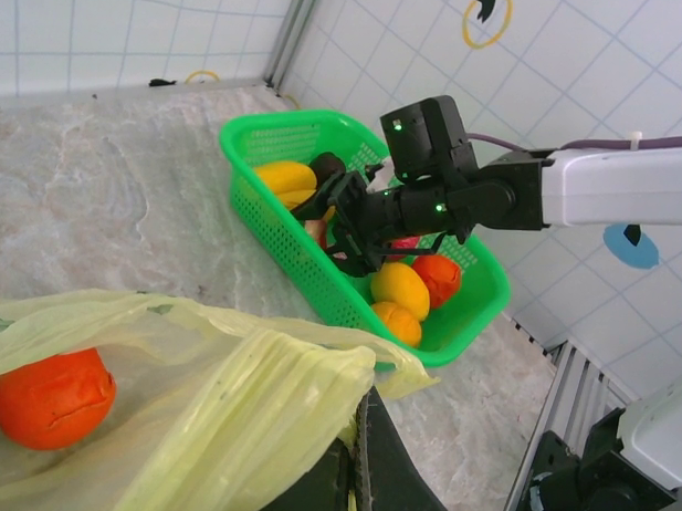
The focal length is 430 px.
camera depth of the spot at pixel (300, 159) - 64.2 cm
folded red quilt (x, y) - No folded red quilt in this image
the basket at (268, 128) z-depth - 55.9 cm
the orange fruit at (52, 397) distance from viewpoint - 28.3 cm
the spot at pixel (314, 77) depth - 82.9 cm
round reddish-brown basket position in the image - No round reddish-brown basket in view
